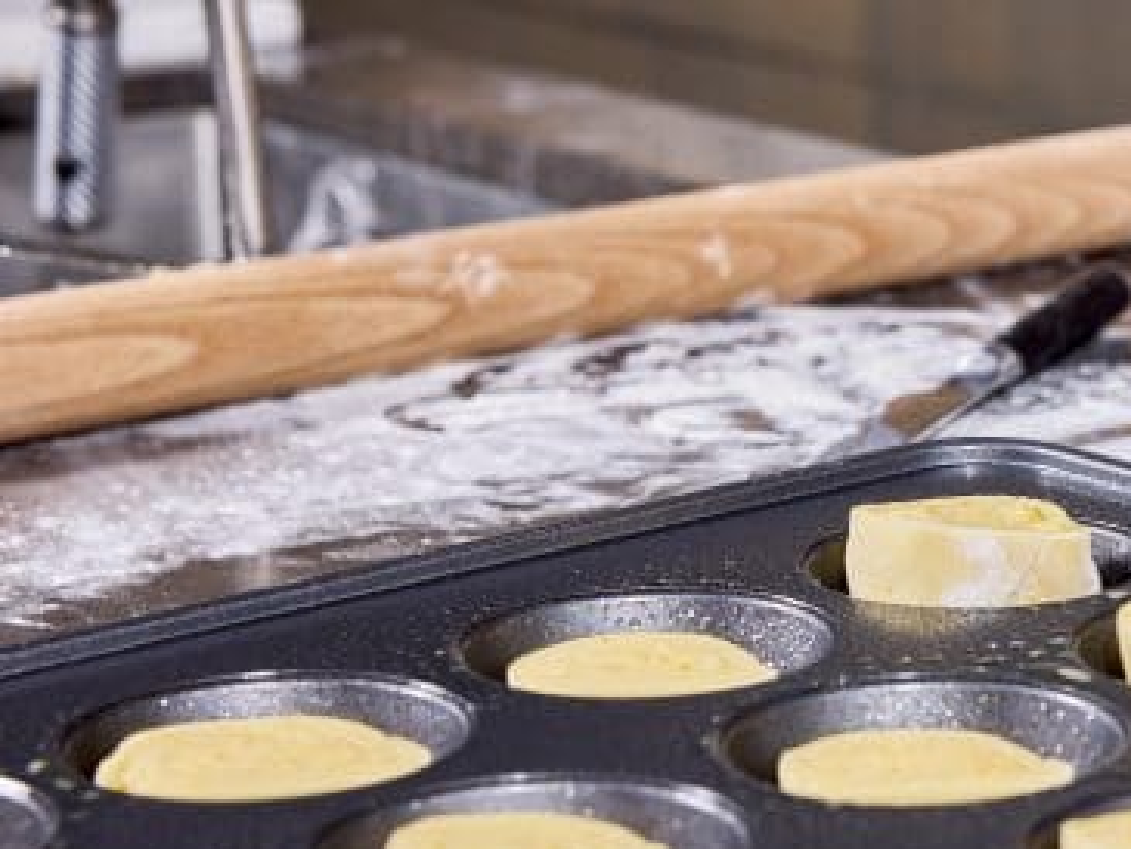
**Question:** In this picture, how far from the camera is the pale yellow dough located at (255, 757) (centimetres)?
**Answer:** 95.6 cm from the camera.

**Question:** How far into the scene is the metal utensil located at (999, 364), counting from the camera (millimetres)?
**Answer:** Looks like 1304 mm.

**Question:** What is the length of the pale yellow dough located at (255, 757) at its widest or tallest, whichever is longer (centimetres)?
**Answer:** Somewhere around 6.0 cm.

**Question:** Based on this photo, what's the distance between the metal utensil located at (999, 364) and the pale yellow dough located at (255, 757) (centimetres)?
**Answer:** Around 38.0 cm.

